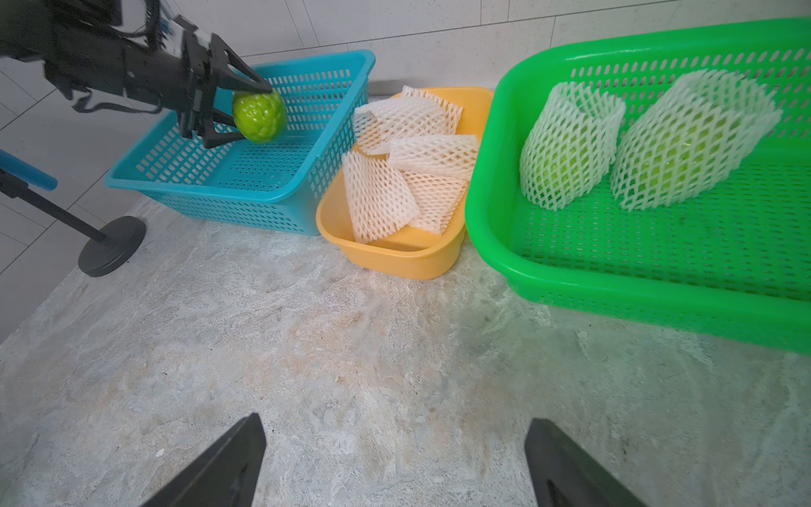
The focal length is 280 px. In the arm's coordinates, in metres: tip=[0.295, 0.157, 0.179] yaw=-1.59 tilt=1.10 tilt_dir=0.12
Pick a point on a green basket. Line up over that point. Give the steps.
Green basket: at (615, 281)
Spot straight below the gripper: (447, 462)
Offset right in the picture ≈ 0.118 m
Offset up in the picture ≈ 0.078 m
Picture right, in the arm's axes = (cos(yaw), sin(yaw)) = (cos(-1.59), sin(-1.59)) = (-0.019, -1.000)
Picture up, in the arm's axes = (-sin(yaw), cos(yaw)) = (1.000, -0.019)
Move = offset right × picture right + offset up × picture up = 0.118 × (-0.019, -1.000) + 0.078 × (1.000, -0.019) = (0.076, -0.119) m
Target = tip + move = (0.295, 0.157) + (0.076, -0.119) = (0.371, 0.038) m
Length of the move = √(0.076² + (-0.119)²) = 0.141 m
Already lined up (within 0.02 m)? 0.141 ≥ 0.02, so no
